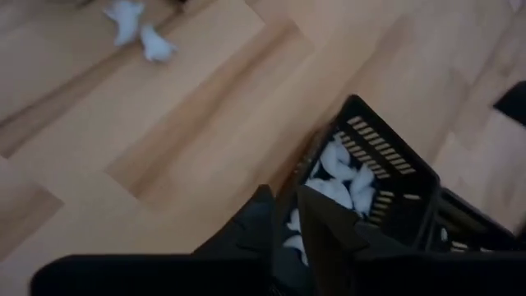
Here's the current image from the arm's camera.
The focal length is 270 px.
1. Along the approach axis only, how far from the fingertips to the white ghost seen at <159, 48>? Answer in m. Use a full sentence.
The remaining forward travel before the fingers are even with the white ghost seen at <159, 48> is 0.104 m.
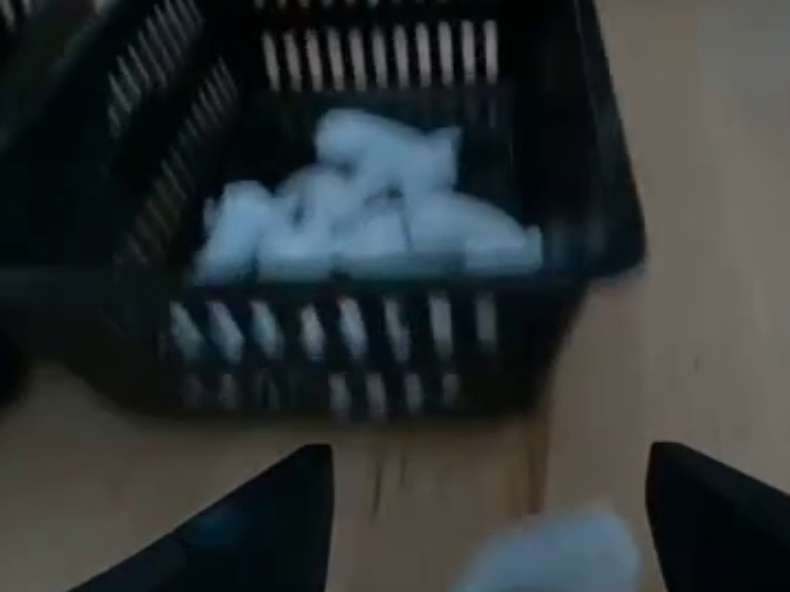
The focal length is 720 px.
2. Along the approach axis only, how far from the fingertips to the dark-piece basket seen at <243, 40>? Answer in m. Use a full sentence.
The remaining forward travel before the fingers are even with the dark-piece basket seen at <243, 40> is 0.149 m.
